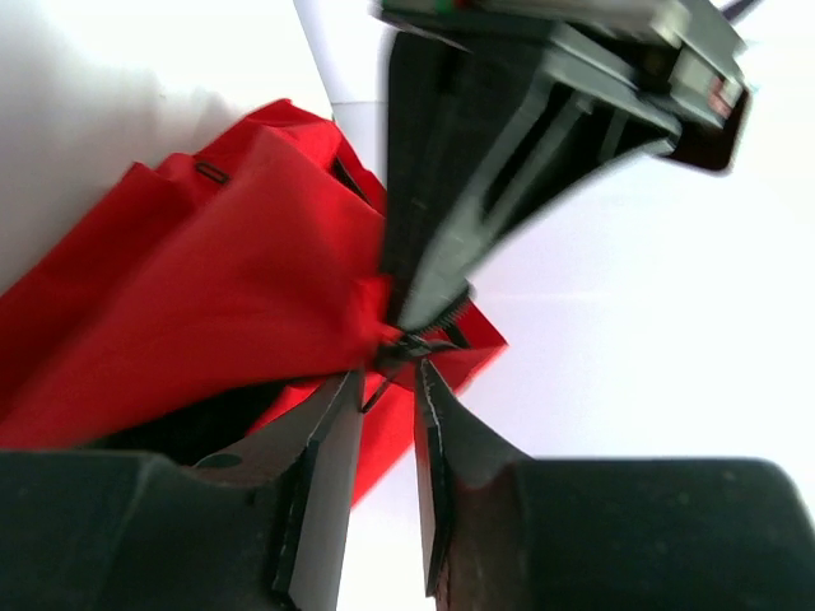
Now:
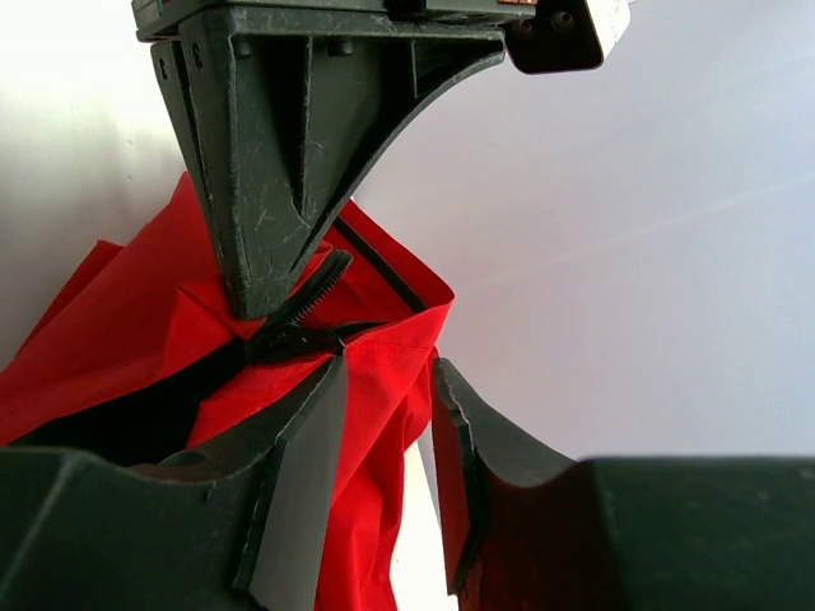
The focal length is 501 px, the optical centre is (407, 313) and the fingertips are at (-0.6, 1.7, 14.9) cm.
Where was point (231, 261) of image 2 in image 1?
[411, 270]
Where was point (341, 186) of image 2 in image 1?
[511, 224]
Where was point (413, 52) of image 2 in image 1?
[612, 122]
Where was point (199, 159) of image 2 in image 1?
[418, 164]
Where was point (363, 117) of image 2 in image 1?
[545, 167]
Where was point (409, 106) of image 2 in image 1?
[586, 170]
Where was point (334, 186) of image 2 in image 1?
[506, 221]
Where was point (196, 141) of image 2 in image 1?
[425, 147]
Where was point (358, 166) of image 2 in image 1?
[526, 210]
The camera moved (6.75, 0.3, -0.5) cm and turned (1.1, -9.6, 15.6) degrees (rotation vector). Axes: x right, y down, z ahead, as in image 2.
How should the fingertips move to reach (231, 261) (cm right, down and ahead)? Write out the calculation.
In image 1: (411, 270)
Lens distortion: small
Corrected for the turn = (411, 270) rotated by (-1.1, 9.6, -15.6) degrees = (484, 268)
Shift in x = 484 − 231 = 253 px
Pixels from centre = 484 − 407 = 77 px
Depth = (focal length × move right − pixels from centre × move ahead) / shift = (501 × 6.75 − 77 × (-0.5)) / 253 = (3381.75 − (-38.5)) / 253 = 3420.25 / 253 = 13.5 cm
Right of the camera = (x − centre x) × depth / focal length = (231 − 407) × 13.5 / 501 = -4.7 cm
Down from the camera = (y − centre y) × depth / focal length = (261 − 313) × 13.5 / 501 = -1.4 cm
From the fingertips = (right, down, depth) − fingertips = (-4.7, -1.4, 13.5) − (-0.6, 1.7, 14.9) = (-4.1, -3.1, -1.4) cm
If I closed now, would that point be between the fingertips? no
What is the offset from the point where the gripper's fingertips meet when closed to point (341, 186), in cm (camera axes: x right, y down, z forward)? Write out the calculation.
In image 1: (511, 224)
Lens distortion: small
Corrected for the turn = (511, 224) rotated by (-1.1, 9.6, -15.6) degrees = (573, 193)
Shift in x = 573 − 341 = 232 px
Pixels from centre = 573 − 407 = 166 px
Depth = (focal length × move right − pixels from centre × move ahead) / shift = (501 × 6.75 − 166 × (-0.5)) / 232 = (3381.75 − (-83)) / 232 = 3464.75 / 232 = 14.9 cm
Right of the camera = (x − centre x) × depth / focal length = (341 − 407) × 14.9 / 501 = -2.0 cm
Down from the camera = (y − centre y) × depth / focal length = (186 − 313) × 14.9 / 501 = -3.8 cm
From the fingertips = (right, down, depth) − fingertips = (-2.0, -3.8, 14.9) − (-0.6, 1.7, 14.9) = (-1.4, -5.5, 0.0) cm
If I closed now, would that point be between the fingertips? no
